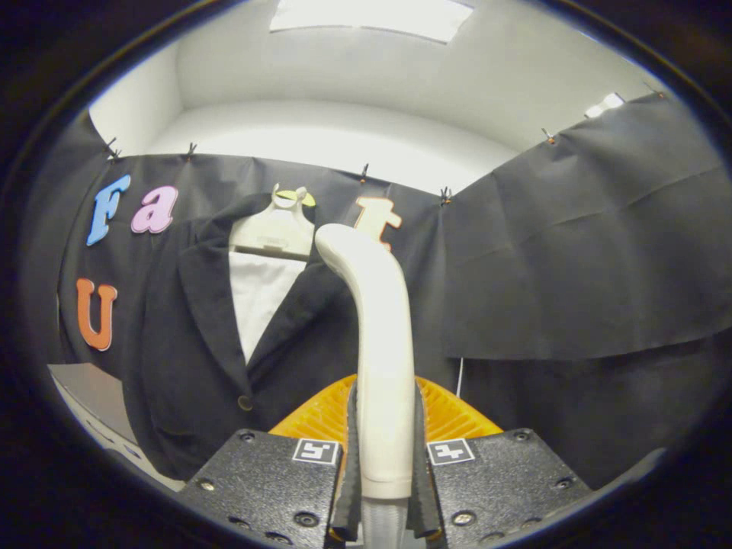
**which one is more distant the spot at pixel (336, 146) or the white shirt near (261, 301)**
The spot at pixel (336, 146).

**which one is more distant the dark jacket near (200, 358) or the spot at pixel (589, 250)**
The spot at pixel (589, 250).

**which one is more distant the spot at pixel (368, 399) or the spot at pixel (458, 349)**
The spot at pixel (458, 349).

**which one is more distant the spot at pixel (284, 199) or the spot at pixel (325, 107)**
The spot at pixel (325, 107).

**Tell me the distance between the camera and the spot at pixel (252, 305).**
Roughly 28.6 centimetres.

**What is the distance between the dark jacket near (200, 358) and the spot at pixel (284, 199), measured point to point?**
Roughly 30.4 centimetres.

